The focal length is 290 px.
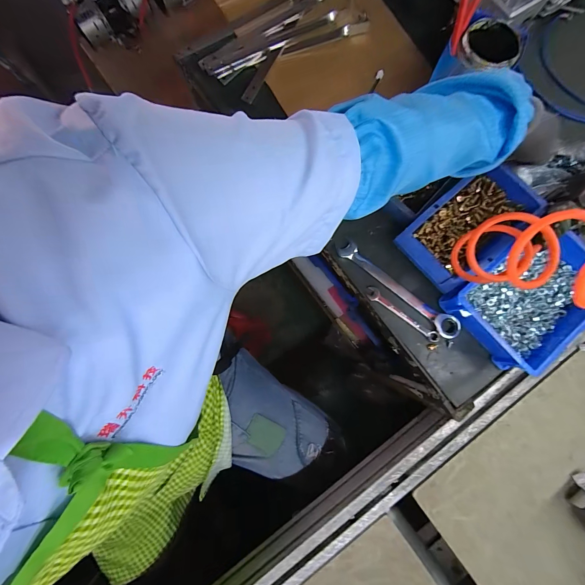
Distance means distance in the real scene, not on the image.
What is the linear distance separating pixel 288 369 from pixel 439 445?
0.771 metres

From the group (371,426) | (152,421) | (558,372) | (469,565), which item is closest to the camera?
(152,421)

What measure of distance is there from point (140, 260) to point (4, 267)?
0.050m

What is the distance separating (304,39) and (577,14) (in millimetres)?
519

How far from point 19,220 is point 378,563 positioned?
56.2 cm

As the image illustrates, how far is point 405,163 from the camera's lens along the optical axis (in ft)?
0.881

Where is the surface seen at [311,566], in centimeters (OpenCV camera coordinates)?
(2.7, 39.0, 41.6)

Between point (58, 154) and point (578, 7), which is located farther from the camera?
point (578, 7)

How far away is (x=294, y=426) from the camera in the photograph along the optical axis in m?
0.555

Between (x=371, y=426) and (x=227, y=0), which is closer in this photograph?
(x=227, y=0)

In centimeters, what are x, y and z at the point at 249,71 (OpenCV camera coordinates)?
(-7.7, -39.8, 52.7)

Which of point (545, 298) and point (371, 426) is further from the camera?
point (371, 426)

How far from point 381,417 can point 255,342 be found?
535 mm

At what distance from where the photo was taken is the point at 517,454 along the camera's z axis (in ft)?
1.443

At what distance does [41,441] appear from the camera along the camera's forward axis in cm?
15.9

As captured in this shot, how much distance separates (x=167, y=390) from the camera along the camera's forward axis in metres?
0.234

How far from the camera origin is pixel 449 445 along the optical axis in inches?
17.47

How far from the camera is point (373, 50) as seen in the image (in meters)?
0.524

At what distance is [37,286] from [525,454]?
0.609m

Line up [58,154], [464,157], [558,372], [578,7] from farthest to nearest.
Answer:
[578,7]
[558,372]
[464,157]
[58,154]

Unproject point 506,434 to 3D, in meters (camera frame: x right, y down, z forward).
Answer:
(0.327, 0.216, 0.446)

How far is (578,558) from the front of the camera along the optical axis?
419 millimetres

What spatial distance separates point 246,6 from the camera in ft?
1.758
